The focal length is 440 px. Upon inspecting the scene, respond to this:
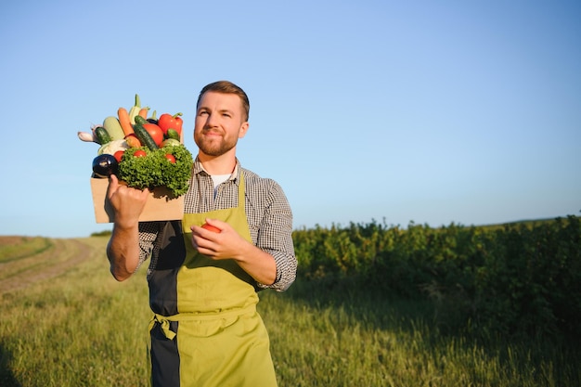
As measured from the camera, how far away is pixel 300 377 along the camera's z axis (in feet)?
15.6

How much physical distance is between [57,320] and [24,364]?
2537 millimetres

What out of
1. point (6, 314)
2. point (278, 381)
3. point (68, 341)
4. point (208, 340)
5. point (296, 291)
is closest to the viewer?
point (208, 340)

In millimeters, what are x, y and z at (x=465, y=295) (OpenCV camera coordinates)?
(2984, 1742, 7453)

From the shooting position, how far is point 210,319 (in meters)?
2.36

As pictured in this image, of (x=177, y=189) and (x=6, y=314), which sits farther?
(x=6, y=314)

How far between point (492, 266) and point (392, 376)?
88.3 inches

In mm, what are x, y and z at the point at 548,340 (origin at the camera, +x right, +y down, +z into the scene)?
(3161, 1793, 5344)

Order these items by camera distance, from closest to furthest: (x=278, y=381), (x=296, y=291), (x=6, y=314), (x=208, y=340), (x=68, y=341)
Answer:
(x=208, y=340) < (x=278, y=381) < (x=68, y=341) < (x=6, y=314) < (x=296, y=291)

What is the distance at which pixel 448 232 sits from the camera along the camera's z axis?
10609 mm

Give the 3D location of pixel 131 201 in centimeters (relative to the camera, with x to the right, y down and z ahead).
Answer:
(-80, 4, 219)

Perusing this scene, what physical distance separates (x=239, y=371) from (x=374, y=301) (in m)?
7.08

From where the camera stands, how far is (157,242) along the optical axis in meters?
2.62

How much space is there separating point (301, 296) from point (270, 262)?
7883 millimetres

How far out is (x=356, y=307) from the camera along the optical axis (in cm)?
805

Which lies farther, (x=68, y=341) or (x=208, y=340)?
(x=68, y=341)

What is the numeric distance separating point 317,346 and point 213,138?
4.04 m

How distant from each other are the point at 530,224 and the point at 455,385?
11.8 ft

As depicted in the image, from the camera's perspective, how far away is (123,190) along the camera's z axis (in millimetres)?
2162

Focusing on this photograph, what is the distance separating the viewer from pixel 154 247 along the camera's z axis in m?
2.64

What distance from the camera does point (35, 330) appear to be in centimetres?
661

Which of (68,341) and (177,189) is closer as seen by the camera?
(177,189)

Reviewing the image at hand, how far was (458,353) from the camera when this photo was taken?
5.36m
